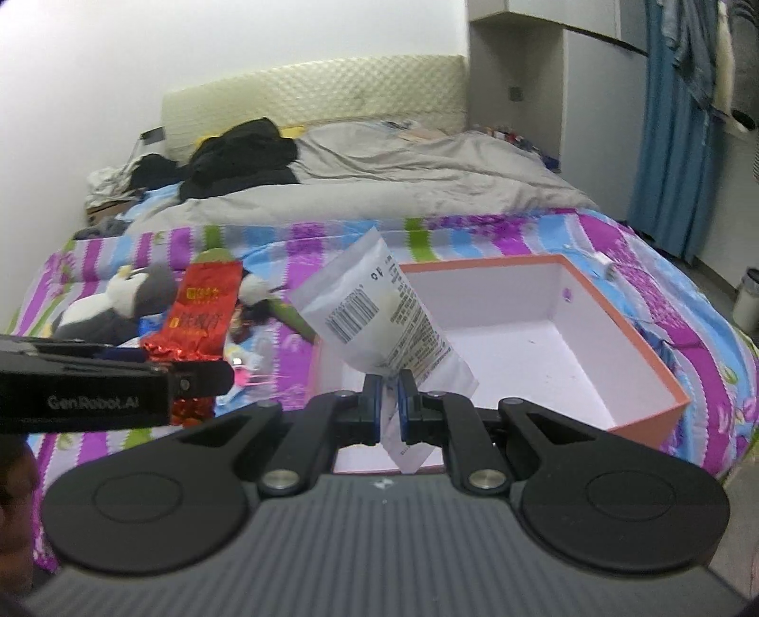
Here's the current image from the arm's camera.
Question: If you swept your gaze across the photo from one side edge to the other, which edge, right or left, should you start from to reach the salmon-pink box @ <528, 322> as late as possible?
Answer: Left

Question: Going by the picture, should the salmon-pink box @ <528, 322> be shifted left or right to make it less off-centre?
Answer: Left

